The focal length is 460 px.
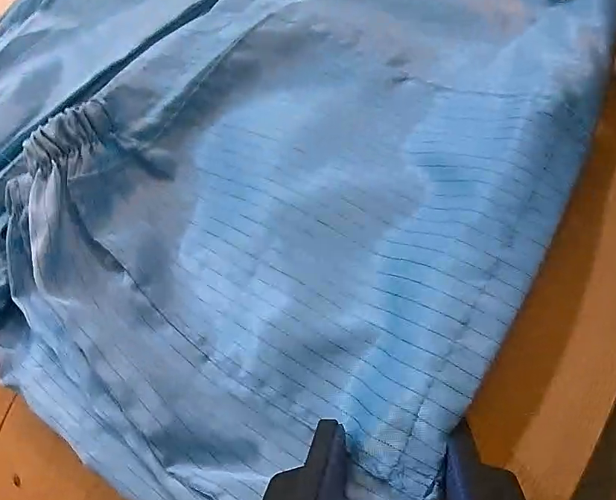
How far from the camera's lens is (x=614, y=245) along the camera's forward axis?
0.154 m

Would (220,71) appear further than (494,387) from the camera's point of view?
Yes

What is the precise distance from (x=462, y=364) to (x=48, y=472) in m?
0.179

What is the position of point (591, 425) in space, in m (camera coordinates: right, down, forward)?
(0.096, 0.059, 0.126)

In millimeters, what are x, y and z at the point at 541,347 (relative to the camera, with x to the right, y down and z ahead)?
(82, 33, 144)

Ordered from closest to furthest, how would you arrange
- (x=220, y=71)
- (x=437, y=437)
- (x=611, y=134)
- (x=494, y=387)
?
(x=437, y=437), (x=494, y=387), (x=611, y=134), (x=220, y=71)

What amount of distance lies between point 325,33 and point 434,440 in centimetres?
19.9

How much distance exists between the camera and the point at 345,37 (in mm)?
217

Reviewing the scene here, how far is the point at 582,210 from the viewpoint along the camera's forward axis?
163 mm

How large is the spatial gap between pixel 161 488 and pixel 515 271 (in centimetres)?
13.3

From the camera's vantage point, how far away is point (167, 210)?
0.197 metres

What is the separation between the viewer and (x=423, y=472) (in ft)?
0.362

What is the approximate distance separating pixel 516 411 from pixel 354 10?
0.205 metres

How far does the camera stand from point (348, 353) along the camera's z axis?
14.7 cm

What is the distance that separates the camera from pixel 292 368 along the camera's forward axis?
0.148 meters

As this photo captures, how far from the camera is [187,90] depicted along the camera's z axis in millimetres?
217

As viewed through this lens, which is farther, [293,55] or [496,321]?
[293,55]
